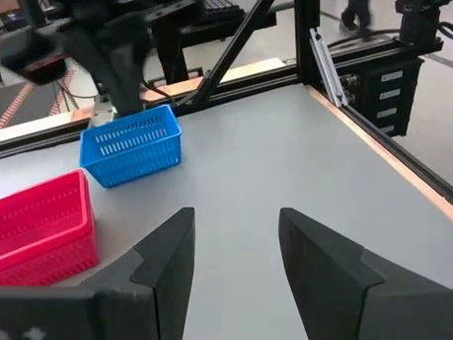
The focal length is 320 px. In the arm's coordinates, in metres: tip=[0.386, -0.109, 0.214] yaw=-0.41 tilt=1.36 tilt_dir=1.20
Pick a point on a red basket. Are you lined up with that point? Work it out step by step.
Red basket: pixel (3, 259)
Going straight down, the gripper lands: below the image
Offset right in the image ≈ -0.238 m
Offset up in the image ≈ 0.131 m
Image right, in the arm's axes = (cos(yaw), sin(yaw)) = (cos(-0.41), sin(-0.41)) = (0.917, -0.399)
Image up, in the arm's axes = (-sin(yaw), cos(yaw)) = (0.399, 0.917)
Move = offset right × image right + offset up × image up = -0.238 × (0.917, -0.399) + 0.131 × (0.399, 0.917) = (-0.166, 0.215) m
New position = tip + move = (0.386, -0.109) + (-0.166, 0.215) = (0.220, 0.106) m
Length of the move = √((-0.166)² + 0.215²) = 0.272 m
Lined up (within 0.02 m)? 0.272 ≥ 0.02, so no
